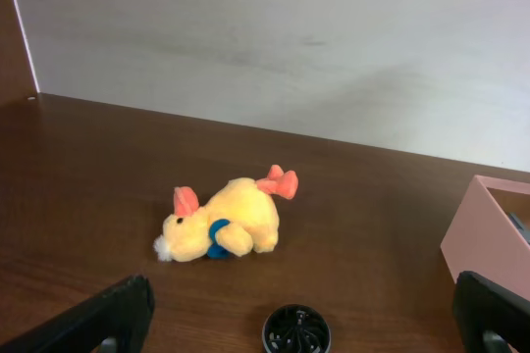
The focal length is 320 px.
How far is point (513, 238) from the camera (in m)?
0.26
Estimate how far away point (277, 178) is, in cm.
34.0
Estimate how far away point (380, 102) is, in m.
0.59
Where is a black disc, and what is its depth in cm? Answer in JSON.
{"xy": [296, 331], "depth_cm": 23.2}
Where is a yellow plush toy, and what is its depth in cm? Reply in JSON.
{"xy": [218, 229], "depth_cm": 29.2}
